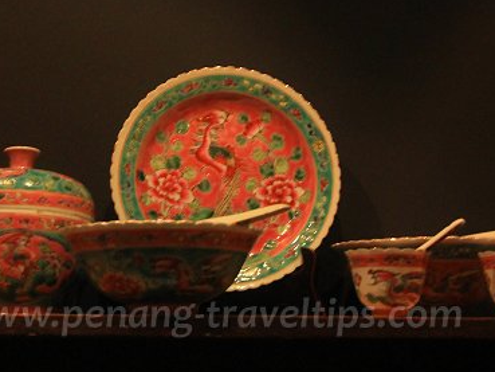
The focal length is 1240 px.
Input: The large bowl at pixel (161, 258) or the decorative plate at pixel (230, 163), farther from camera?
Output: The decorative plate lies farther out.
Input: Determine whether the spot at pixel (34, 246) is positioned at a distance of less than 200 cm from the camera. Write 1 for yes and 0 for no.
Output: 1
Input: What depth does the camera see the spot at pixel (85, 94) at (cm)?
Output: I'd estimate 150 cm.
Input: Find out if the spot at pixel (211, 26) is farther than 200 cm from the camera
Write 1 for yes and 0 for no.
Output: 0
Input: Is the gap between the camera and the spot at pixel (256, 175) smaller than 77 cm? Write 1 for yes and 0 for no.
Output: 0
